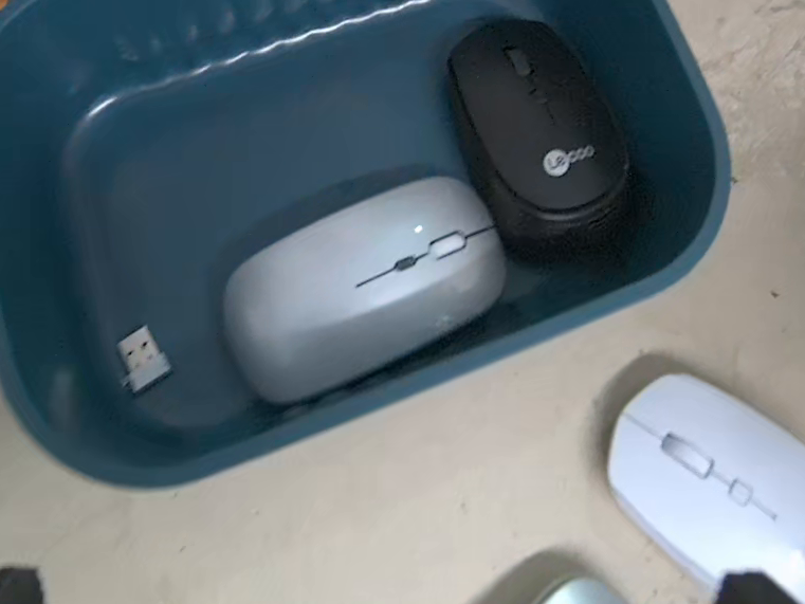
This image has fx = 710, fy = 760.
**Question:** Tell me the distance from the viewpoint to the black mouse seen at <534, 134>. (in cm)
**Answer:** 27.4

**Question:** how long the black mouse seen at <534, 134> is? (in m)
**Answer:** 0.094

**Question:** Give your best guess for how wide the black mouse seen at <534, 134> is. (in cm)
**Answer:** 6.0

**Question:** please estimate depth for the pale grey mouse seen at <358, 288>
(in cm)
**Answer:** 25.3

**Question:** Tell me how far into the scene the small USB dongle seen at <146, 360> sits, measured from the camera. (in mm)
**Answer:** 262

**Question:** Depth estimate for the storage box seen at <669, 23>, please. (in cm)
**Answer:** 25.3

